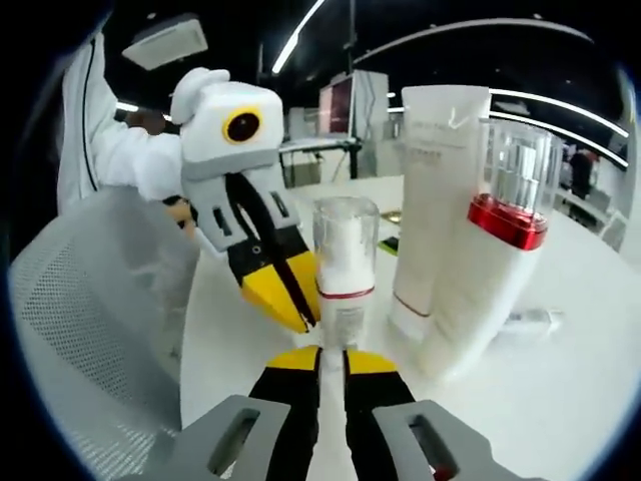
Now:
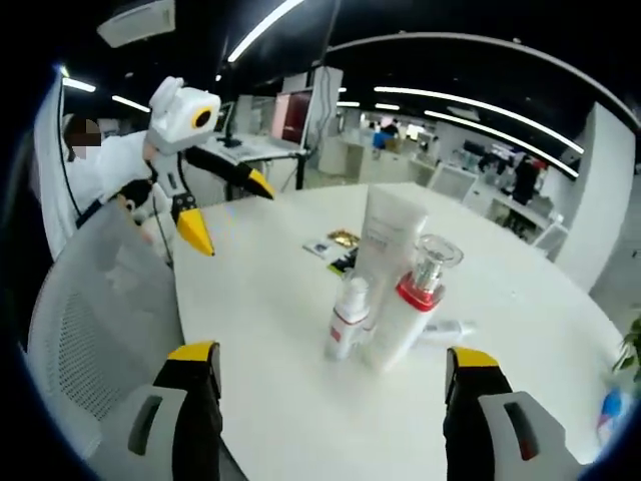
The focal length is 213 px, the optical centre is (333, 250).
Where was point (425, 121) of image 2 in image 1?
hidden
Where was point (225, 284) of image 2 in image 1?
hidden
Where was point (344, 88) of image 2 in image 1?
[392, 93]
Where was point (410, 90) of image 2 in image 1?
hidden
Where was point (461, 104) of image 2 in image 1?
[508, 98]
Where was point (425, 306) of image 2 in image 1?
[525, 235]
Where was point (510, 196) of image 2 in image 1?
[569, 191]
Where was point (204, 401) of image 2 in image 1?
on the gripper
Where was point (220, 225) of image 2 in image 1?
hidden
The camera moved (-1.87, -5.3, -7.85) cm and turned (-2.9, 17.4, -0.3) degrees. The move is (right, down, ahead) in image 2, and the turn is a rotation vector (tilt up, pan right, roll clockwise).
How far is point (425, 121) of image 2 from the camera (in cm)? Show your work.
Match in image 1: hidden, so can't triangulate
Depth by eye ≈ 405.8 cm
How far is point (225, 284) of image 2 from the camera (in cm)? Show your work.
Match in image 1: hidden, so can't triangulate
Depth by eye ≈ 30.9 cm
